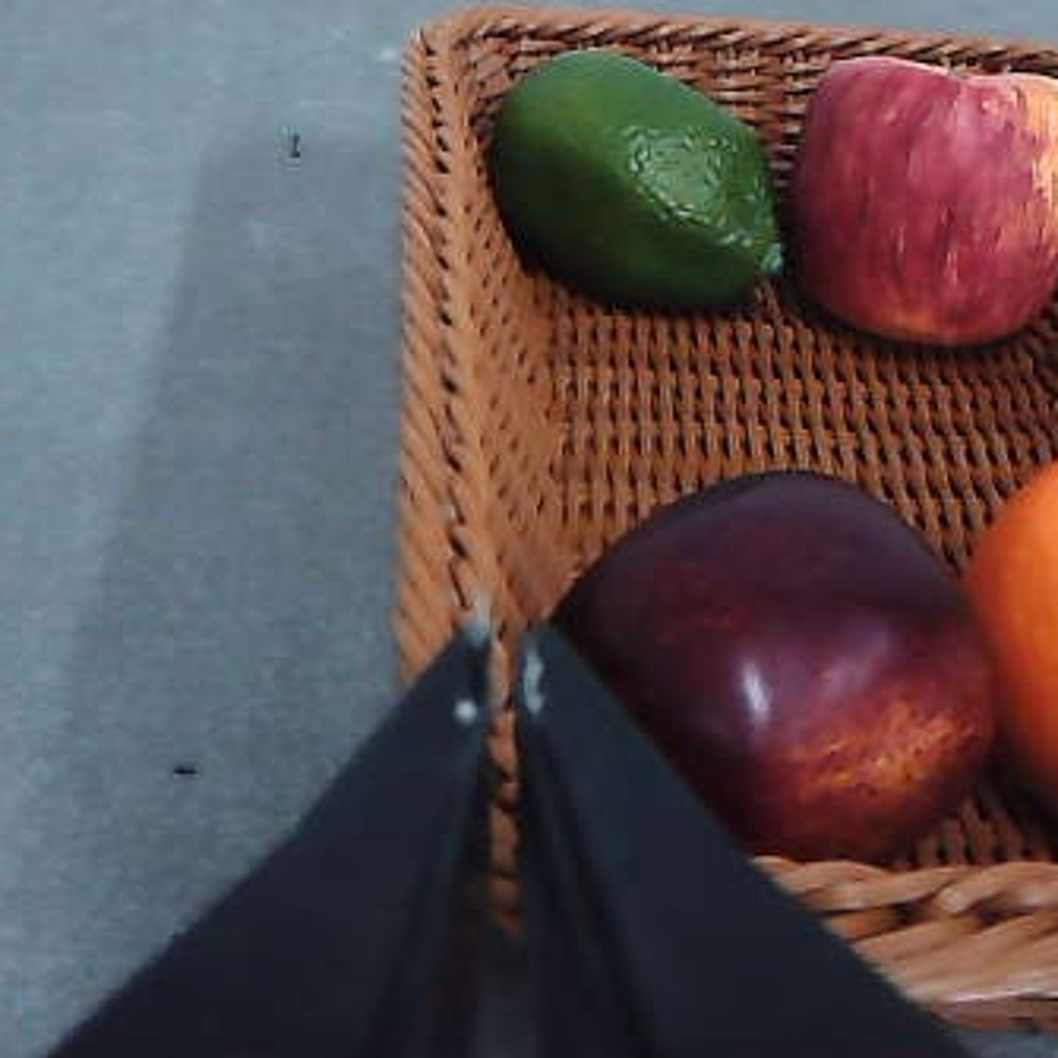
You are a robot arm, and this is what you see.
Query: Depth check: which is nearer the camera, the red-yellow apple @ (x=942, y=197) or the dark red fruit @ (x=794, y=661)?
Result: the dark red fruit
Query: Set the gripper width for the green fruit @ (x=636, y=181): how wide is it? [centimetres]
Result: 5.9 cm
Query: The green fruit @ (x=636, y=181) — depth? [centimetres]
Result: 35.0 cm
